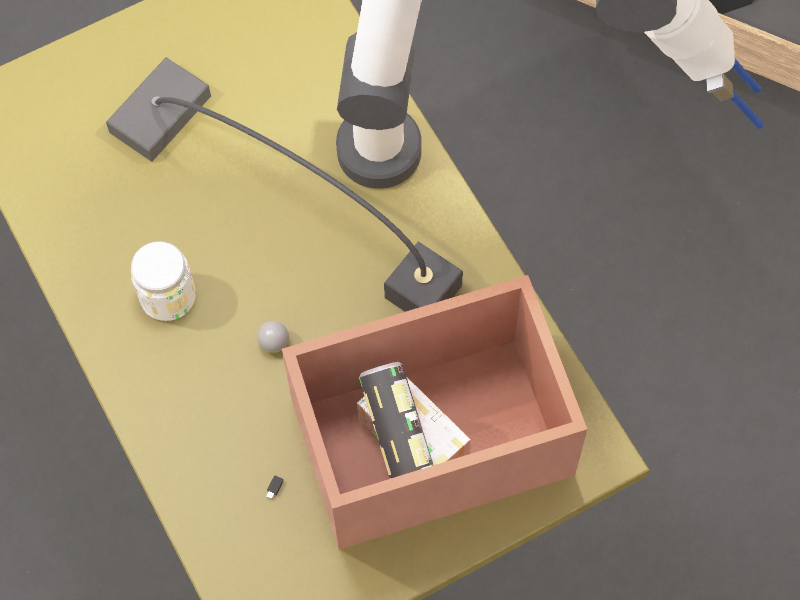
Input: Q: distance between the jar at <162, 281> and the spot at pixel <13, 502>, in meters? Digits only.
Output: 0.94
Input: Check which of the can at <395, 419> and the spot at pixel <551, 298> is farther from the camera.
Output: spot at pixel <551, 298>
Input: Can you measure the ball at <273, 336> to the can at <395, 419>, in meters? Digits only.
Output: 0.23
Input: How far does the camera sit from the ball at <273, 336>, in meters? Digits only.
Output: 2.17
